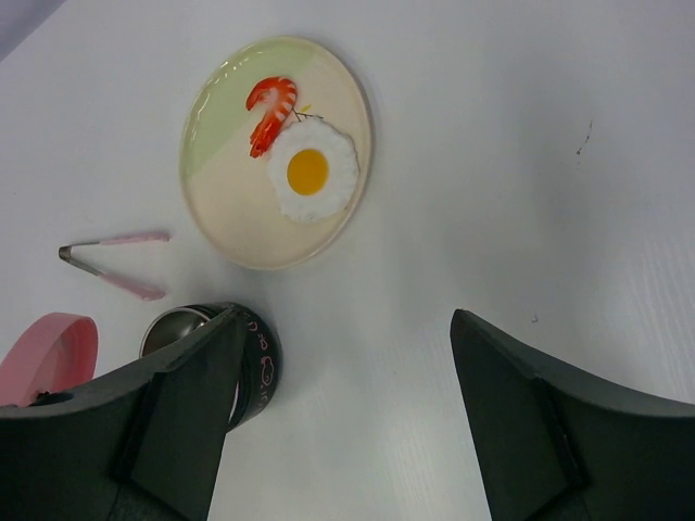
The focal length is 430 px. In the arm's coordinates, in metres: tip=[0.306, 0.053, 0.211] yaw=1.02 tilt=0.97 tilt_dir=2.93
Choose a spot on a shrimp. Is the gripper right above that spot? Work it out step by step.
Shrimp: pixel (276, 91)
Spot straight below the gripper: (462, 295)
Gap right in the image ~ -0.153 m
Gap up in the image ~ 0.178 m
Image right, in the arm's axes = (cos(yaw), sin(yaw)) = (cos(1.02), sin(1.02)) = (0.523, 0.852)
Image up, in the arm's axes = (-sin(yaw), cos(yaw)) = (-0.852, 0.523)
Move = gap right * image right + gap up * image up = -0.153 * (0.523, 0.852) + 0.178 * (-0.852, 0.523) = (-0.232, -0.037) m
New position = tip + move = (0.306, 0.053) + (-0.232, -0.037) = (0.074, 0.016) m
Length of the move = sqrt((-0.232)**2 + (-0.037)**2) = 0.235 m
Lined up (within 0.02 m)? 0.235 >= 0.02, so no
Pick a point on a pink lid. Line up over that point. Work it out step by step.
Pink lid: pixel (51, 358)
Spot straight below the gripper: (462, 295)
Gap right in the image ~ -0.228 m
Gap up in the image ~ -0.036 m
Image right, in the arm's axes = (cos(yaw), sin(yaw)) = (cos(1.02), sin(1.02)) = (0.523, 0.852)
Image up, in the arm's axes = (-sin(yaw), cos(yaw)) = (-0.852, 0.523)
Move = gap right * image right + gap up * image up = -0.228 * (0.523, 0.852) + (-0.036) * (-0.852, 0.523) = (-0.089, -0.213) m
New position = tip + move = (0.306, 0.053) + (-0.089, -0.213) = (0.217, -0.160) m
Length of the move = sqrt((-0.089)**2 + (-0.213)**2) = 0.231 m
Lined up before the move (within 0.02 m)? 0.231 >= 0.02, so no
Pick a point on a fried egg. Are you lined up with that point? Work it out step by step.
Fried egg: pixel (312, 163)
Spot straight below the gripper: (462, 295)
Gap right in the image ~ -0.122 m
Gap up in the image ~ 0.112 m
Image right, in the arm's axes = (cos(yaw), sin(yaw)) = (cos(1.02), sin(1.02)) = (0.523, 0.852)
Image up, in the arm's axes = (-sin(yaw), cos(yaw)) = (-0.852, 0.523)
Move = gap right * image right + gap up * image up = -0.122 * (0.523, 0.852) + 0.112 * (-0.852, 0.523) = (-0.159, -0.045) m
New position = tip + move = (0.306, 0.053) + (-0.159, -0.045) = (0.147, 0.008) m
Length of the move = sqrt((-0.159)**2 + (-0.045)**2) = 0.165 m
Lined up (within 0.02 m)? 0.165 >= 0.02, so no
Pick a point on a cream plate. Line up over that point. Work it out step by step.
Cream plate: pixel (225, 183)
Spot straight below the gripper: (462, 295)
Gap right in the image ~ -0.223 m
Gap up in the image ~ 0.106 m
Image right, in the arm's axes = (cos(yaw), sin(yaw)) = (cos(1.02), sin(1.02)) = (0.523, 0.852)
Image up, in the arm's axes = (-sin(yaw), cos(yaw)) = (-0.852, 0.523)
Move = gap right * image right + gap up * image up = -0.223 * (0.523, 0.852) + 0.106 * (-0.852, 0.523) = (-0.207, -0.135) m
New position = tip + move = (0.306, 0.053) + (-0.207, -0.135) = (0.099, -0.082) m
Length of the move = sqrt((-0.207)**2 + (-0.135)**2) = 0.247 m
Lined up before the move (within 0.02 m)? 0.247 >= 0.02, so no
